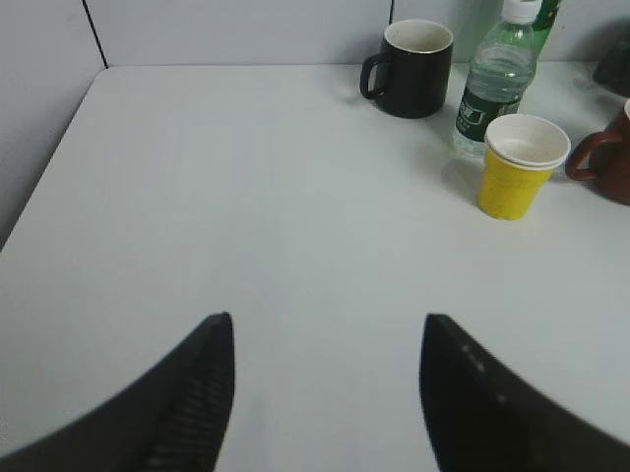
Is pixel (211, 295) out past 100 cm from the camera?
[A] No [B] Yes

A

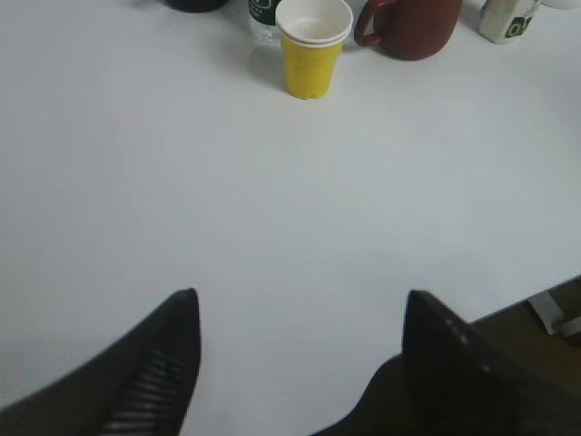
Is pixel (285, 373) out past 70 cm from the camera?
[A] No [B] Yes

A

